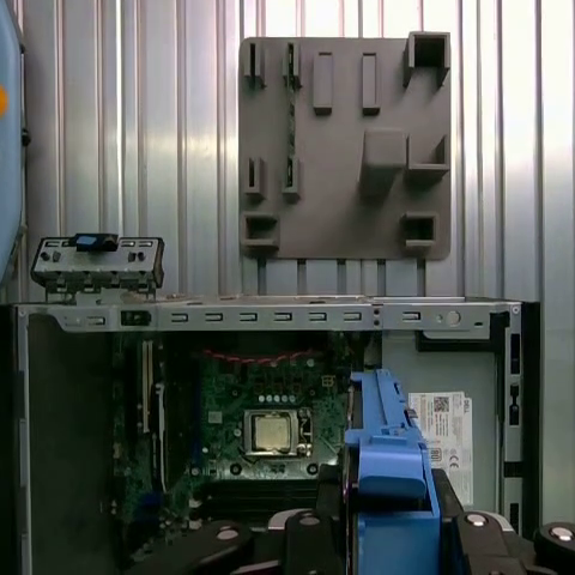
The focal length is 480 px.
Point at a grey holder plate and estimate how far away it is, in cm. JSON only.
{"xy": [345, 168], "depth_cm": 46.0}
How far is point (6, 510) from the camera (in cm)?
30.1
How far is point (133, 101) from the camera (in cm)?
46.8
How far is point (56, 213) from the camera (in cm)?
46.8
